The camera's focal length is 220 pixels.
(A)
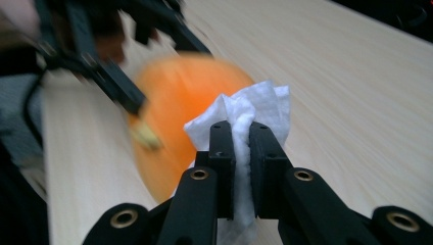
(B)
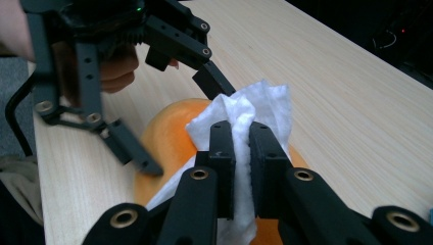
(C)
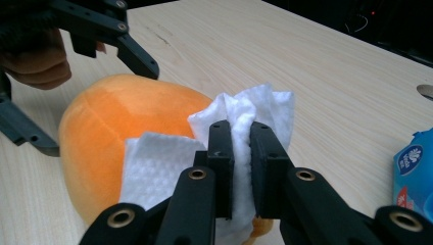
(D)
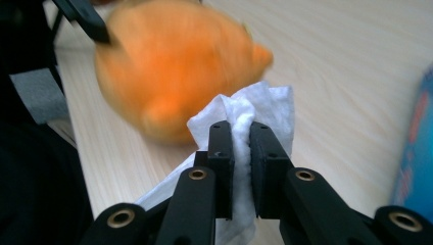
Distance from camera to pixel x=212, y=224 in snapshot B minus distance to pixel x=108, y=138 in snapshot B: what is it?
Close to -7.4 cm.
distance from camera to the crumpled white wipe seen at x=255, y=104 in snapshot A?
12.3 cm from the camera.
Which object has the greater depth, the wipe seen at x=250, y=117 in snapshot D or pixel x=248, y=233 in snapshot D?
I think the wipe seen at x=250, y=117 in snapshot D.
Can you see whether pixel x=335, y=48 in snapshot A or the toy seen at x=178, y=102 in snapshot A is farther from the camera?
Pixel x=335, y=48 in snapshot A sits farther back.
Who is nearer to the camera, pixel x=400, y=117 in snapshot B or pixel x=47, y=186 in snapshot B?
Pixel x=47, y=186 in snapshot B is nearer.
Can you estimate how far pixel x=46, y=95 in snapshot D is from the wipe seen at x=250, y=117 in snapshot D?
My estimate is 161.5 cm.
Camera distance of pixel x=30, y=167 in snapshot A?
32.2 cm, roughly.
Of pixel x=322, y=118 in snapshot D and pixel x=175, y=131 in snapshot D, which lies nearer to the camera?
It looks like pixel x=175, y=131 in snapshot D is nearer.
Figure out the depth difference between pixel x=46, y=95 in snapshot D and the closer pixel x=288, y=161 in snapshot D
by 125.9 cm
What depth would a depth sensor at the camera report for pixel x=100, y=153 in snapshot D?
Pixel x=100, y=153 in snapshot D sits about 20.0 cm away.
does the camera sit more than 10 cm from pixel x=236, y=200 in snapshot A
nope
